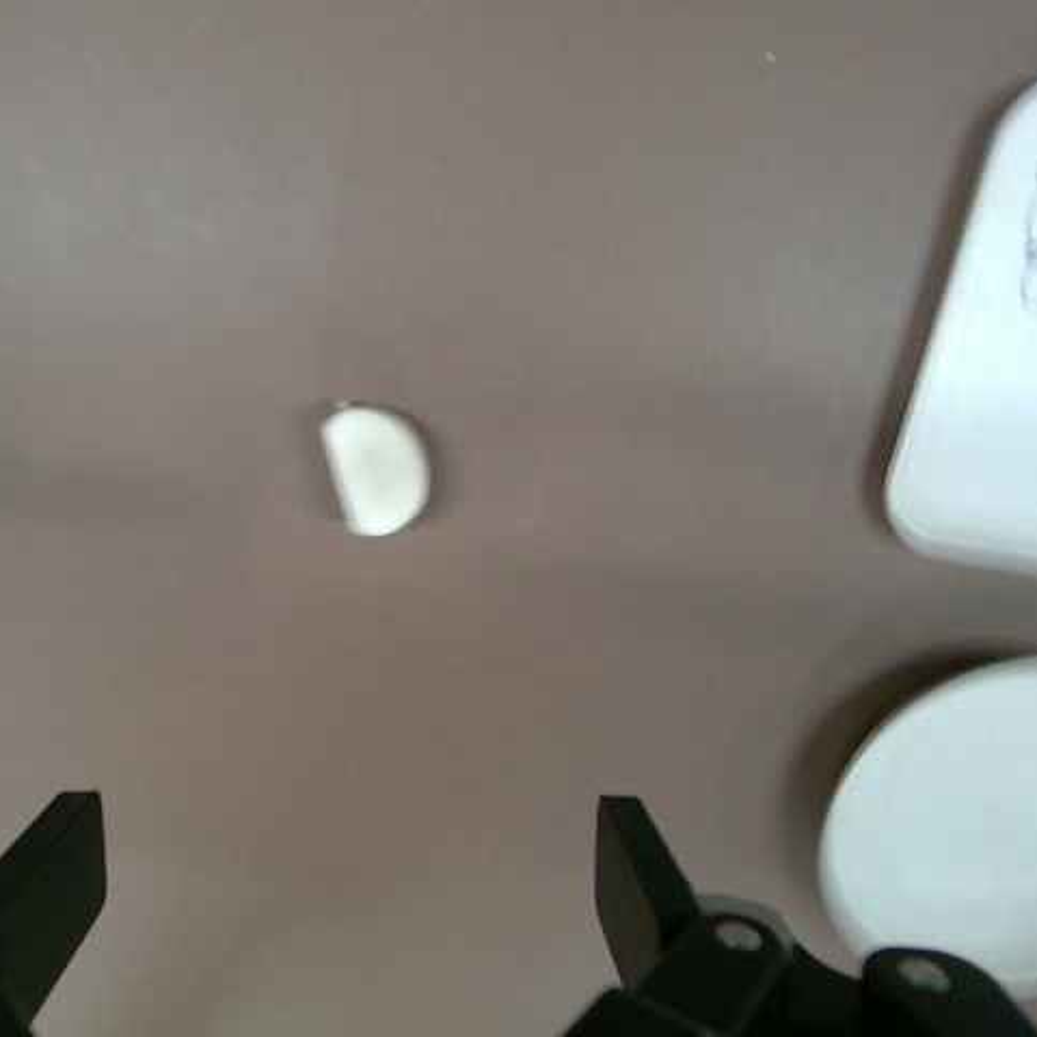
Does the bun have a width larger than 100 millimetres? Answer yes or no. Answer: no
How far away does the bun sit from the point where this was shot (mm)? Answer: 403 millimetres
